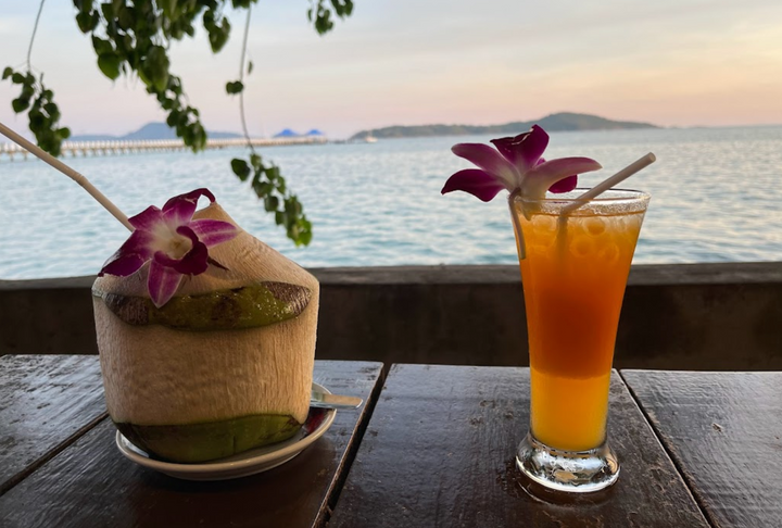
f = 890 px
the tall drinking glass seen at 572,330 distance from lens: 0.520 m
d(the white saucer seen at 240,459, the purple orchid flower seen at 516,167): 0.233 m
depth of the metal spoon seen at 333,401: 0.614 m
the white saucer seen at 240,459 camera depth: 0.521 m
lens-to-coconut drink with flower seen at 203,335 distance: 0.496 m
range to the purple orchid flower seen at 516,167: 0.496 m
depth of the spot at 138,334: 0.496 m
